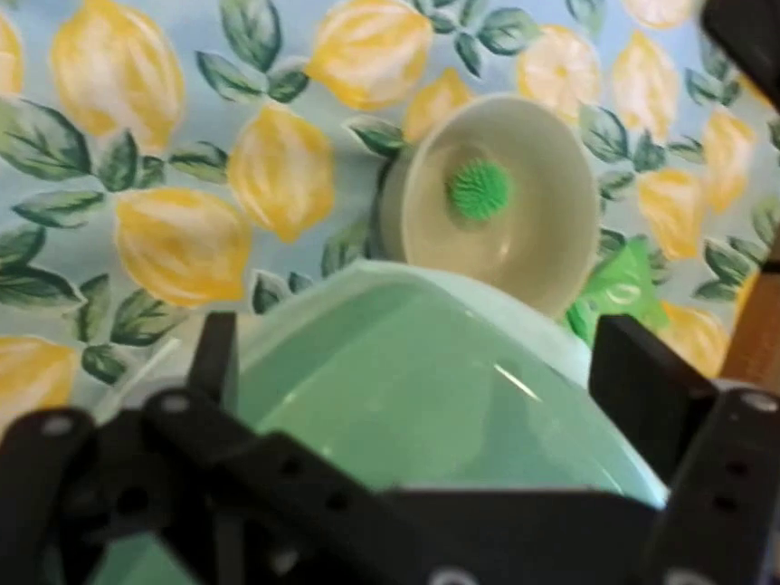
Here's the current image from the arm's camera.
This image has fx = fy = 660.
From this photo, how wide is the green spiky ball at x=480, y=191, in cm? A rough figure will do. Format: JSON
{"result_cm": 4}
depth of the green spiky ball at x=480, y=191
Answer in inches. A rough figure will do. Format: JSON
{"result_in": 17}
